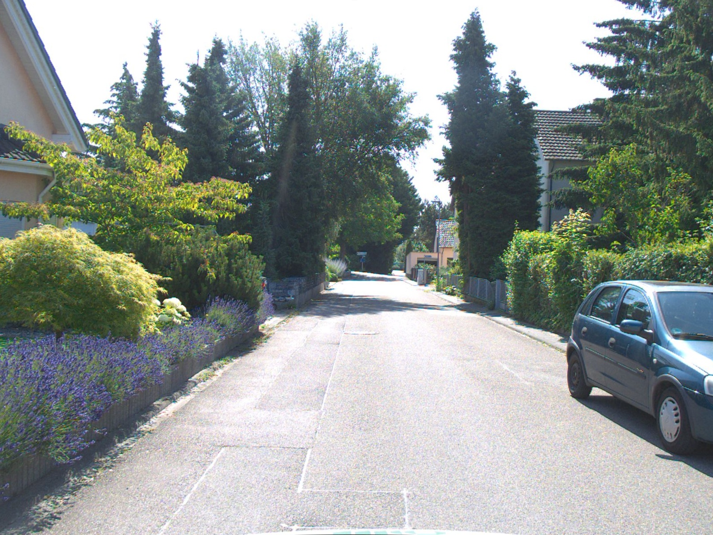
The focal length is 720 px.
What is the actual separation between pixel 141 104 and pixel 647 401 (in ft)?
71.2

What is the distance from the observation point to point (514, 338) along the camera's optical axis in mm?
15295

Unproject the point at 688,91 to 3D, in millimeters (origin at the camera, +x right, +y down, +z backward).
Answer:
(11173, -5645, -24293)

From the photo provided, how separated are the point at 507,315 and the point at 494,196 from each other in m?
9.86

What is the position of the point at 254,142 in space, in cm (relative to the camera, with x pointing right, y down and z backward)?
(-399, -464, -2806)

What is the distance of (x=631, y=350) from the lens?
23.9ft

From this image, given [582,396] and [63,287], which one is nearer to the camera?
[63,287]

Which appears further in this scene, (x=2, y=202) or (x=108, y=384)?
(x=2, y=202)

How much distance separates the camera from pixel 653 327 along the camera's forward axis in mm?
6894

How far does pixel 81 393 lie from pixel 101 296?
275 cm

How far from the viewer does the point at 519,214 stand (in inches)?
1246

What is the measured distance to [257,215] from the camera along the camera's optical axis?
27.6 metres

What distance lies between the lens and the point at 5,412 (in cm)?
403

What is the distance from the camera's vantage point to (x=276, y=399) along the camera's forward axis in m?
7.81

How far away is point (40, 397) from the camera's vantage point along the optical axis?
4.42 m

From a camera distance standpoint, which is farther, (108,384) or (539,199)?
(539,199)

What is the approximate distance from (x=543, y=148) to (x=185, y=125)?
64.4ft

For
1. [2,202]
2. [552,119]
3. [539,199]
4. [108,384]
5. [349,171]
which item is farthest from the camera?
[552,119]

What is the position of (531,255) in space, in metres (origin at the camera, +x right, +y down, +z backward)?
(4.90, -0.33, -20.22)

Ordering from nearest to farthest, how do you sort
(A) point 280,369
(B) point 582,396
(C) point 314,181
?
(B) point 582,396 < (A) point 280,369 < (C) point 314,181

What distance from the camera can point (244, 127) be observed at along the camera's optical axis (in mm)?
26982

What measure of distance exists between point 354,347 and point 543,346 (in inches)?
155

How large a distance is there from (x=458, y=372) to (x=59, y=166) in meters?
8.76
